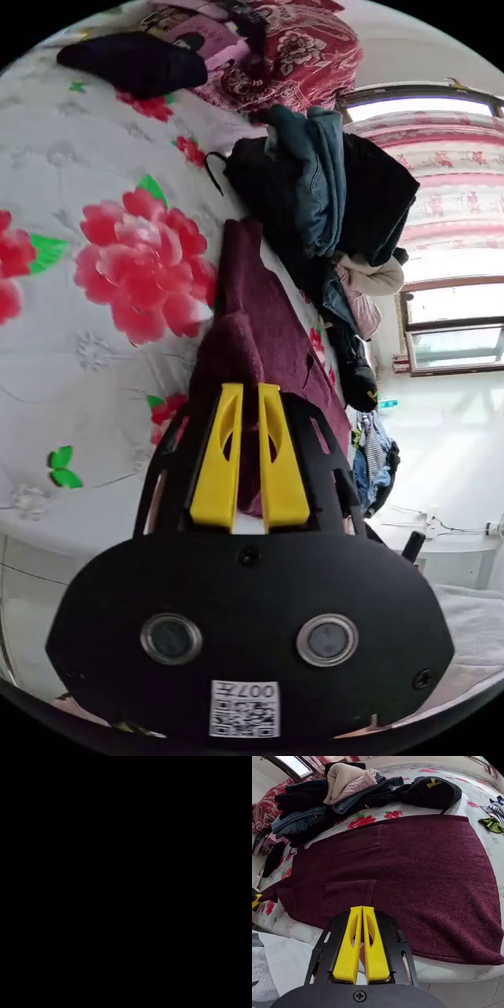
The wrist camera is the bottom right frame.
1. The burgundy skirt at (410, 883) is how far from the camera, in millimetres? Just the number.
282
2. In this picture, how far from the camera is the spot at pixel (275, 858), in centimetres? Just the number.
67.4
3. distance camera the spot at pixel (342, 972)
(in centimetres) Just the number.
4.7
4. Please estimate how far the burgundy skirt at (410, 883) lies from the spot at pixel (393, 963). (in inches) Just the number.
9.5
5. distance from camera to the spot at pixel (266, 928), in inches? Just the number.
15.1
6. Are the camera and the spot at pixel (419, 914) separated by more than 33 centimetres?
No
